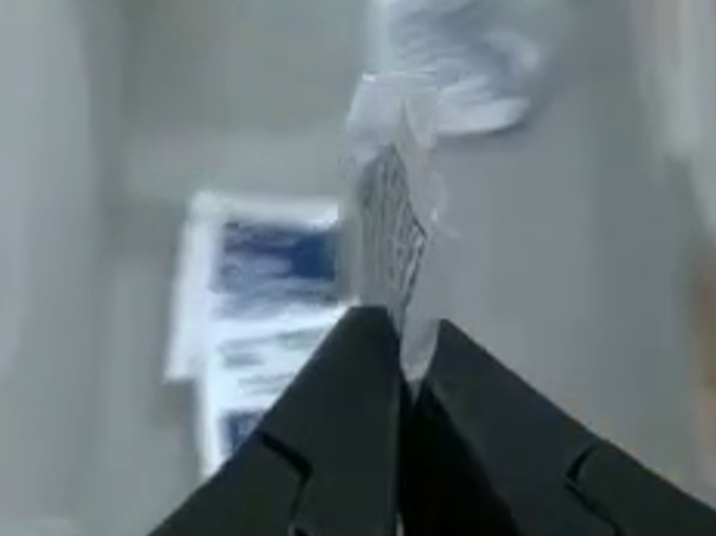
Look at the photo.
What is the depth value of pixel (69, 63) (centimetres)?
That's 23.2 cm.
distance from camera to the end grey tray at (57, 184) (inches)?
8.9 in.
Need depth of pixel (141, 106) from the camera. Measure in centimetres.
About 26.6 cm from the camera.
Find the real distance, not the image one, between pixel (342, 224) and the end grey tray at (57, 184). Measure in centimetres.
The distance is about 7.0 cm.
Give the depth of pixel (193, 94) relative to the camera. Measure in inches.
Looks like 10.5 in.
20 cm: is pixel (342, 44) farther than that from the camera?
Yes.
